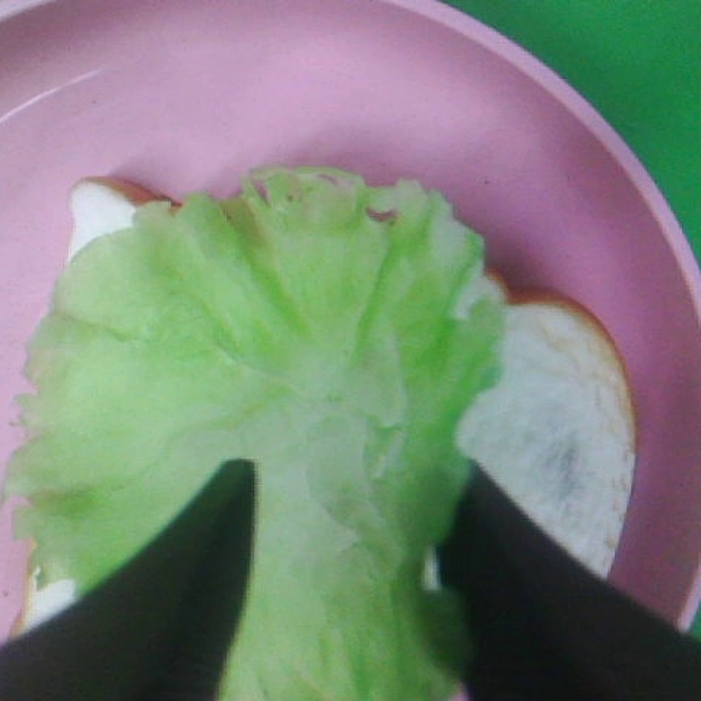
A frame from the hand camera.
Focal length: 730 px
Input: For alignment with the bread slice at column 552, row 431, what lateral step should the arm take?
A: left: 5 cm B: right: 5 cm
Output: B: right: 5 cm
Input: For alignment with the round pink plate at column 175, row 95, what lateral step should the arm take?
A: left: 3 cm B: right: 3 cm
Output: A: left: 3 cm
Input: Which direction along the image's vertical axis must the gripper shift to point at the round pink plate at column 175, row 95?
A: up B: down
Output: A: up
